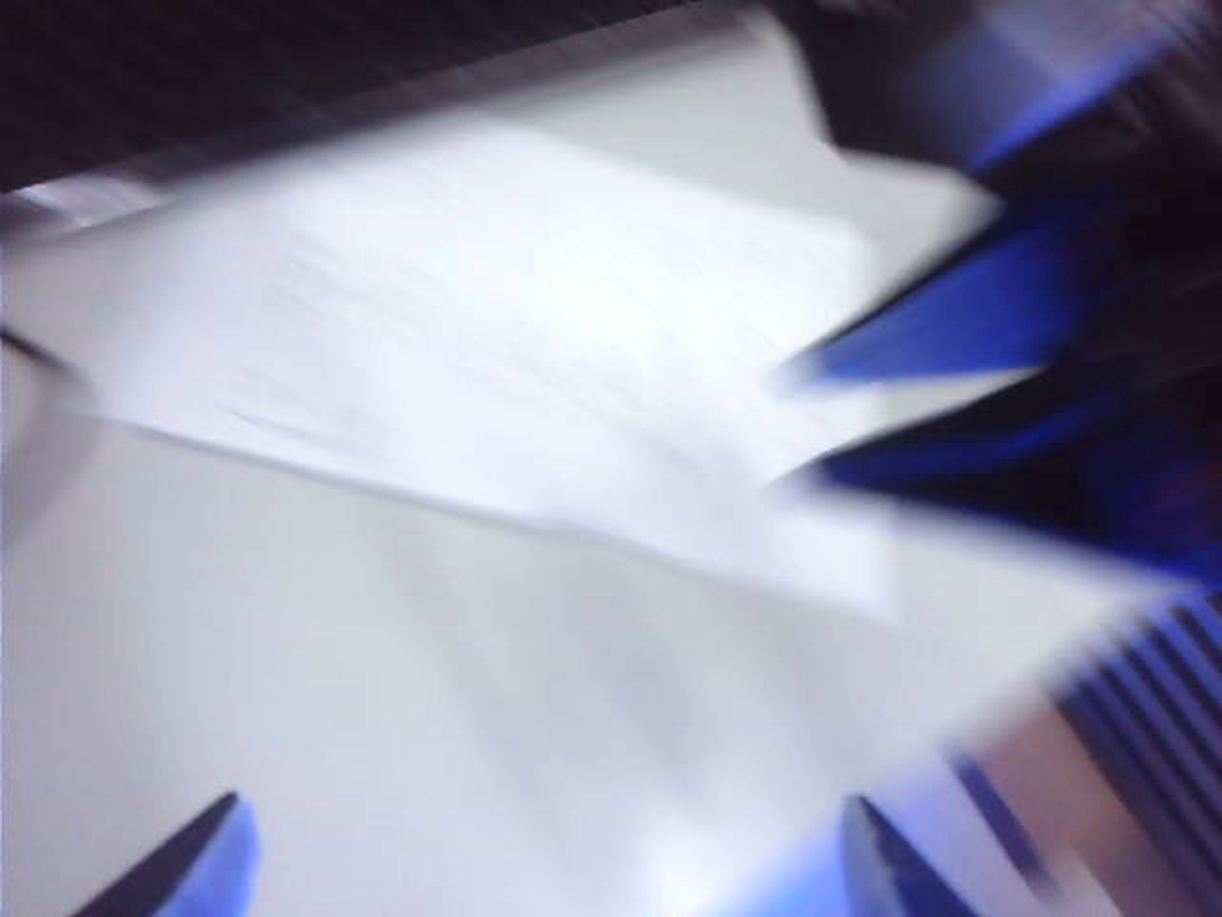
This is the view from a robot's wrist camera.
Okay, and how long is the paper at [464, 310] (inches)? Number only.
12.2

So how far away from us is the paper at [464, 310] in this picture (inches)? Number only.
14.2

